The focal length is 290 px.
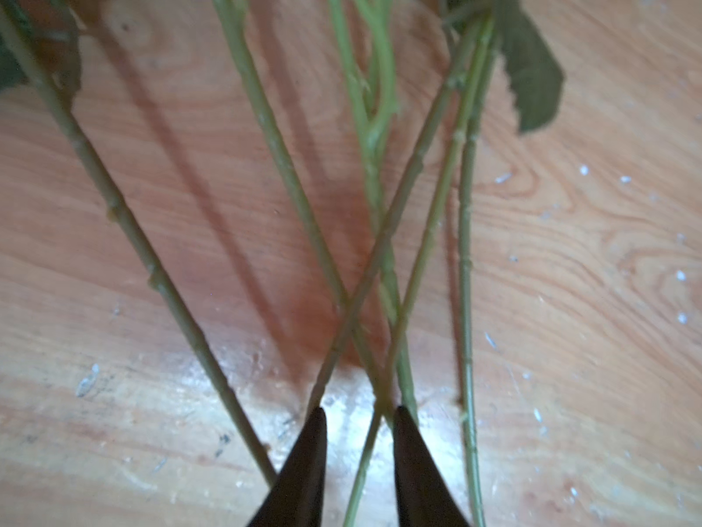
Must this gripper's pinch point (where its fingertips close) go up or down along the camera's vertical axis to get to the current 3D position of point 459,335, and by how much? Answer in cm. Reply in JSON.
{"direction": "up", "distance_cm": 2.2}

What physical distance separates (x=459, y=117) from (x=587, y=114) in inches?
1.98

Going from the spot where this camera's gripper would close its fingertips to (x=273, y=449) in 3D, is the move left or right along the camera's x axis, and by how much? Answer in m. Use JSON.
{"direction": "left", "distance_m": 0.031}

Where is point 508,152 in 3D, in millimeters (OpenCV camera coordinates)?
(58, -38, 106)

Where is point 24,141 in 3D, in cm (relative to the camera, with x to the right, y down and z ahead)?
(-9.8, -3.4, 8.9)

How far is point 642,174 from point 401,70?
10.3 centimetres

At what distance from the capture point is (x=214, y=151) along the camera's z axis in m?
0.10

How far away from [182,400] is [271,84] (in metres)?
0.10

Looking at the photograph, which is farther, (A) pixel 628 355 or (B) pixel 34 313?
(A) pixel 628 355

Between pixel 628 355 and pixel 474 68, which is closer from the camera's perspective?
pixel 474 68

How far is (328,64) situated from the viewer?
95 millimetres

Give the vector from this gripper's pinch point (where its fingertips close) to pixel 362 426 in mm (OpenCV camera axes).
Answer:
(3, 11, 18)

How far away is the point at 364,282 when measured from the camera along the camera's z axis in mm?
107

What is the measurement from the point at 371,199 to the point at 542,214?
6.7 cm

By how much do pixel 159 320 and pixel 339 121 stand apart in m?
0.09

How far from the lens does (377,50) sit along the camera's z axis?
0.10m

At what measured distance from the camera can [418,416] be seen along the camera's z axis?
0.385 feet

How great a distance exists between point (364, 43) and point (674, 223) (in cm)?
14.0

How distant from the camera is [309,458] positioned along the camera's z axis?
75mm

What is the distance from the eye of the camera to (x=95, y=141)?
0.09 meters

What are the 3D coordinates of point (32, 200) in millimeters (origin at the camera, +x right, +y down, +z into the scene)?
(-98, -18, 91)

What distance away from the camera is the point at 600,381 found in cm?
12.5

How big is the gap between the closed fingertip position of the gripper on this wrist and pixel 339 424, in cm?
2.1

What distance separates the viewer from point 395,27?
0.312 feet
